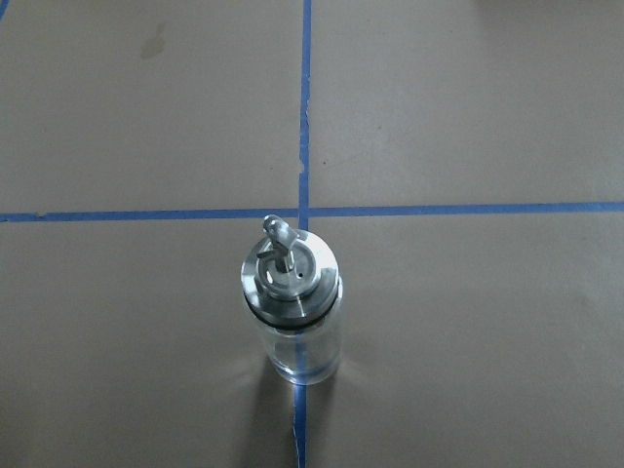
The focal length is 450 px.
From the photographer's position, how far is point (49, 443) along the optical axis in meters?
0.35

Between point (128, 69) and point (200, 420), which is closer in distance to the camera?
point (200, 420)

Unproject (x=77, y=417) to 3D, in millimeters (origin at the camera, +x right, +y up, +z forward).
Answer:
(-190, -150, 363)

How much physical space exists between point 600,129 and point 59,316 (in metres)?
0.56

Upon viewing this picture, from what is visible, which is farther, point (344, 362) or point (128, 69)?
point (128, 69)

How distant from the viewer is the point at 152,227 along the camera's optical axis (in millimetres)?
438

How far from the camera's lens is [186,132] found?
48.8 centimetres

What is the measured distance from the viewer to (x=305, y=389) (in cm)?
36.8

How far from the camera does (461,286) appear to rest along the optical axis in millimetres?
403

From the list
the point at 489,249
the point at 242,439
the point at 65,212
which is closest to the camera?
the point at 242,439

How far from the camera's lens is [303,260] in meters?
0.23

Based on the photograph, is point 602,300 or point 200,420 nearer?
point 200,420

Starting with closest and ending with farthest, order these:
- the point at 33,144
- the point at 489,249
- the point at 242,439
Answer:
1. the point at 242,439
2. the point at 489,249
3. the point at 33,144

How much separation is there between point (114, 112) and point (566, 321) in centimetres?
50.1

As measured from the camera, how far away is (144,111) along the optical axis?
50.3 centimetres

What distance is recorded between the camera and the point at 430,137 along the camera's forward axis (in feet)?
1.56

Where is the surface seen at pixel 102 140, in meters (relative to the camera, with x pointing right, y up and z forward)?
(-0.227, 0.099, 0.486)

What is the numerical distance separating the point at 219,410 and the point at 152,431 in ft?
0.18

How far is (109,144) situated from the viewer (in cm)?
48.4

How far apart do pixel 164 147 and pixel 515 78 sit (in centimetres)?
39.6

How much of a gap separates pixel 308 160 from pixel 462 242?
0.17m

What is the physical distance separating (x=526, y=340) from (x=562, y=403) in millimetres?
53

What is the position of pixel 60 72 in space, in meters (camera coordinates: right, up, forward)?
(-0.299, 0.190, 0.534)
